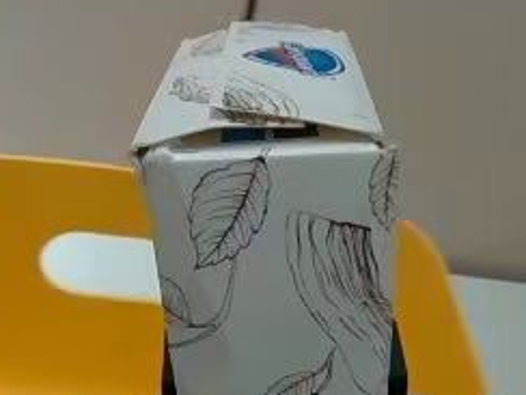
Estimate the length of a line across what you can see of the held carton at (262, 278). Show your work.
Physical size ≈ 3.3 cm
Opposite edges: (163, 297), (390, 256)
Apparent size = sqrt((390 - 163)^2 + (297 - 256)^2) = 231 px
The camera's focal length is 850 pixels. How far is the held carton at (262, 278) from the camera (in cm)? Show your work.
Distance = focal length * physical size / apparent size = 850 * 3.3 / 231 = 12.1 cm
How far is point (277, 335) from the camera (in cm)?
12.5
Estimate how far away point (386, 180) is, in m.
0.11
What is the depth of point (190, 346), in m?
0.13
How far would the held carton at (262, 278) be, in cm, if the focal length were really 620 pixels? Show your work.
Distance = focal length * physical size / apparent size = 620 * 3.3 / 231 = 8.9 cm
